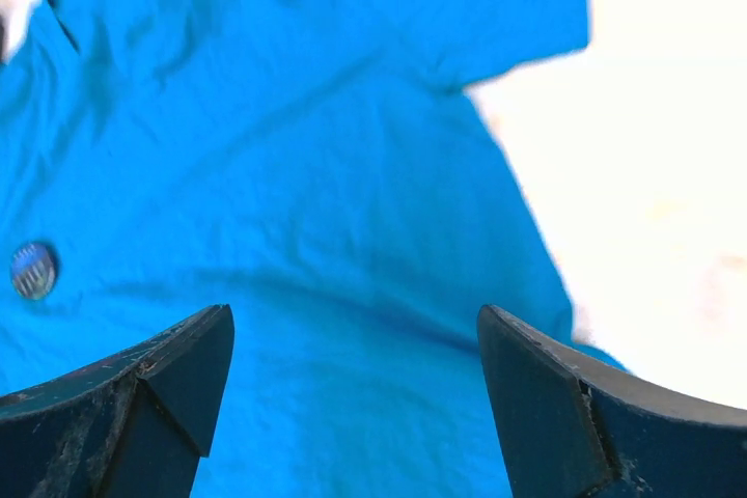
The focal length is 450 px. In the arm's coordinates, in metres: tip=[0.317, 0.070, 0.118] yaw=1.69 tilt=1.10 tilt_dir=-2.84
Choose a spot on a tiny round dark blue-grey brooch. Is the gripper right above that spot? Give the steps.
Tiny round dark blue-grey brooch: pixel (34, 269)
Going straight down, the gripper lands at: (413, 325)
Error right in the image ~ -0.286 m
Error up in the image ~ 0.042 m
Image right, in the arm's axes = (cos(yaw), sin(yaw)) = (cos(1.69), sin(1.69)) = (-0.119, 0.993)
Image up, in the arm's axes = (-sin(yaw), cos(yaw)) = (-0.993, -0.119)
Move = error right * image right + error up * image up = -0.286 * (-0.119, 0.993) + 0.042 * (-0.993, -0.119) = (-0.008, -0.289) m
New position = tip + move = (0.317, 0.070) + (-0.008, -0.289) = (0.309, -0.219) m
Distance to move = sqrt((-0.008)**2 + (-0.289)**2) = 0.289 m
Lined up (within 0.02 m)? 0.289 >= 0.02, so no
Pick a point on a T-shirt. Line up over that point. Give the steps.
T-shirt: pixel (236, 147)
Going straight down, the gripper lands at: (413, 325)
Error right in the image ~ -0.111 m
Error up in the image ~ 0.113 m
Image right, in the arm's axes = (cos(yaw), sin(yaw)) = (cos(1.69), sin(1.69)) = (-0.119, 0.993)
Image up, in the arm's axes = (-sin(yaw), cos(yaw)) = (-0.993, -0.119)
Move = error right * image right + error up * image up = -0.111 * (-0.119, 0.993) + 0.113 * (-0.993, -0.119) = (-0.099, -0.124) m
New position = tip + move = (0.317, 0.070) + (-0.099, -0.124) = (0.218, -0.054) m
Distance to move = sqrt((-0.099)**2 + (-0.124)**2) = 0.159 m
Lined up already (within 0.02 m)? 0.159 >= 0.02, so no
